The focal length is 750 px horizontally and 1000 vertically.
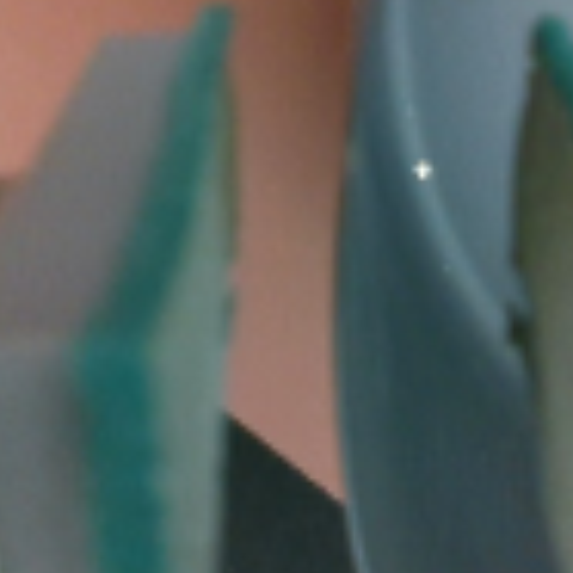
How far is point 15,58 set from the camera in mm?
151

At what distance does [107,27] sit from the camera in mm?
150

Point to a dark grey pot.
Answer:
[446,280]

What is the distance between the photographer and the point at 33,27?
14.9cm

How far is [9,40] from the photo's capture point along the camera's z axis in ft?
0.49

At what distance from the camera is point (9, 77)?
153mm
